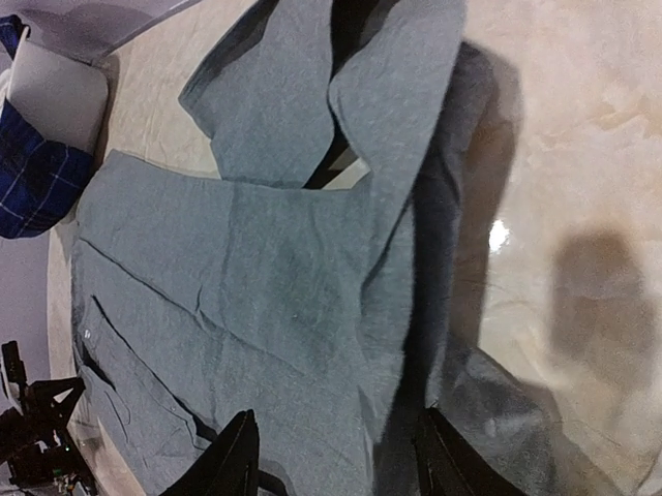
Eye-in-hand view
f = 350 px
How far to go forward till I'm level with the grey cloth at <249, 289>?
10.8 cm

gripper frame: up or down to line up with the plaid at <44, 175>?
up

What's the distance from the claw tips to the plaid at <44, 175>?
41.8 cm

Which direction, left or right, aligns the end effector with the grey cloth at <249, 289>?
left

